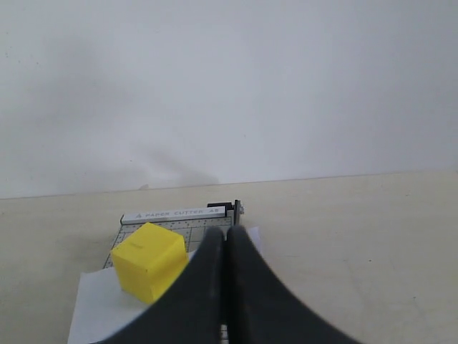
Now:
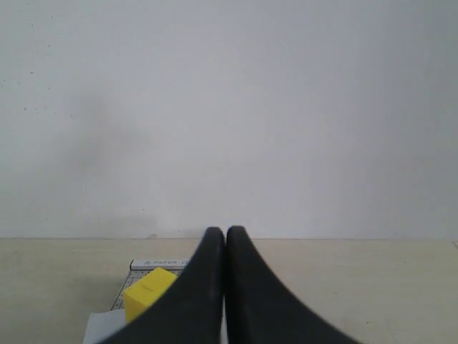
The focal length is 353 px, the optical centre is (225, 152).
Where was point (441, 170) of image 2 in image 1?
[448, 96]
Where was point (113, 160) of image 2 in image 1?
[91, 111]
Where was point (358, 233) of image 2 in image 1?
[357, 168]
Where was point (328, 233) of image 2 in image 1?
[327, 171]
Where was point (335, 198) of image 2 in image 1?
[333, 135]
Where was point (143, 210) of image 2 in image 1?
[131, 161]
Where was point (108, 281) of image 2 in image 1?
[100, 236]
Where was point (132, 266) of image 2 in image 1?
[122, 221]
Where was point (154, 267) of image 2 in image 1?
[145, 221]
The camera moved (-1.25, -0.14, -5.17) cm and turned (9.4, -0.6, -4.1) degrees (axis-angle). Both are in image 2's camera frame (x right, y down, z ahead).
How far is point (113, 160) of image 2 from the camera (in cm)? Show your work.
Match in image 1: (91, 111)
Lens distortion: small
Without the rotation = (91, 111) rotated by (-9.4, 0.6, 4.1) degrees = (97, 160)
Shift in x = 97 − 113 = -16 px
Pixels from centre = 97 − 225 = -128 px
Depth = (focal length × move right − pixels from centre × move ahead) / shift = (353 × (-1.25) − (-128) × (-5.17)) / (-16) = (-441.25 − 661.76) / (-16) = -1103.01 / (-16) = 68.9 cm
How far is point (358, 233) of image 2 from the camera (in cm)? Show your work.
Match in image 1: (357, 168)
Lens distortion: small
Without the rotation = (357, 168) rotated by (-9.4, 0.6, 4.1) degrees = (361, 237)
Shift in y = 237 − 233 = 4 px, too small to triangulate
Estimated depth ≈ 70.0 cm
